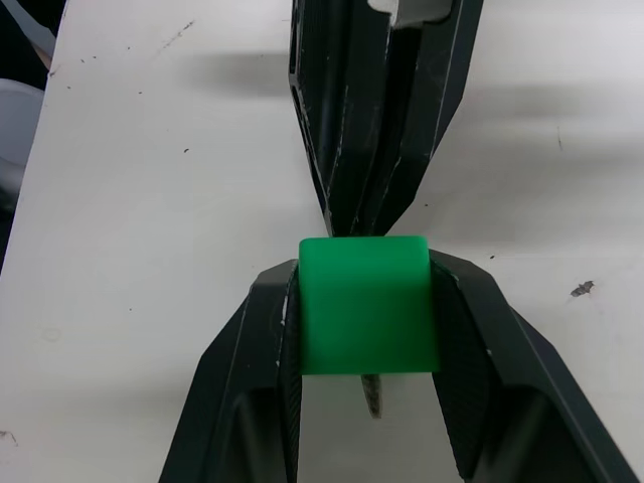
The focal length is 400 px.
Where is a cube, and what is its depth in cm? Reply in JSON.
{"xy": [367, 302], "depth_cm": 7.9}
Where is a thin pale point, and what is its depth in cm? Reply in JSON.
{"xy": [371, 391], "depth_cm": 8.6}
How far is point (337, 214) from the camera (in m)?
0.084
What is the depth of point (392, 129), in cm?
7.7
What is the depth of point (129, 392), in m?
0.099
